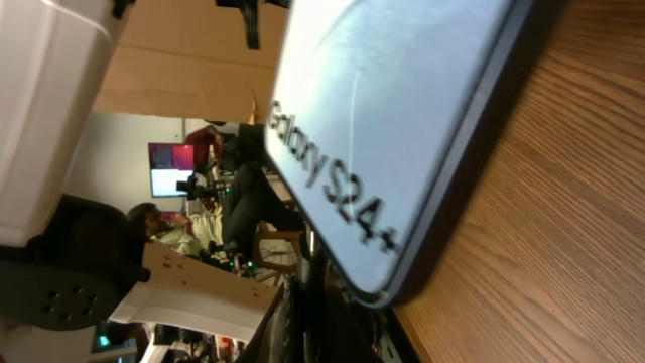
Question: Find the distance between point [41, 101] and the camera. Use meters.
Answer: Depth: 0.190 m.

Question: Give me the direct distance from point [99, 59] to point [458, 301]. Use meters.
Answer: ~0.384 m

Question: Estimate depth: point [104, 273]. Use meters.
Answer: Depth: 0.252 m.

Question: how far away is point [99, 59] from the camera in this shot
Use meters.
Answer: Roughly 0.193 m.

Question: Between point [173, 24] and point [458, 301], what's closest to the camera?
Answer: Point [458, 301], by the look of it.

